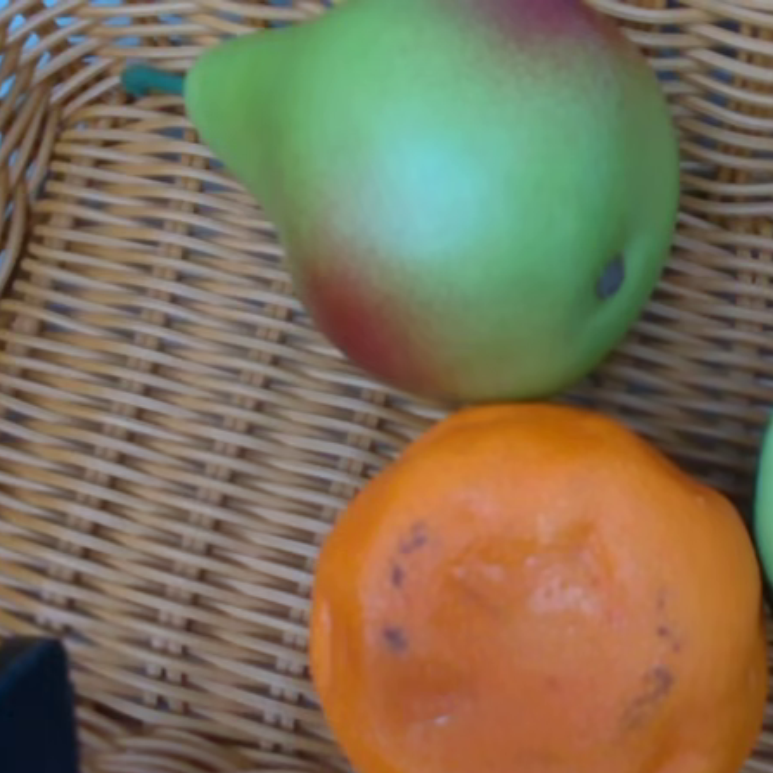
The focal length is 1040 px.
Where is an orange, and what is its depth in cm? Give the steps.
Location: (540, 613)
Edges: (312, 616), (761, 616)
Apparent span = 761 - 312 = 449 px
True span ~ 6.8 cm
Depth = focal length * true span / apparent span = 1040 * 6.8 / 449 = 15.8 cm
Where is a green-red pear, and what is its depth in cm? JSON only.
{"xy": [450, 192], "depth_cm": 14.3}
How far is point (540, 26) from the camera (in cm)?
14.9
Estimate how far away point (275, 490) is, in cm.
20.9
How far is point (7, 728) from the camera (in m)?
0.101
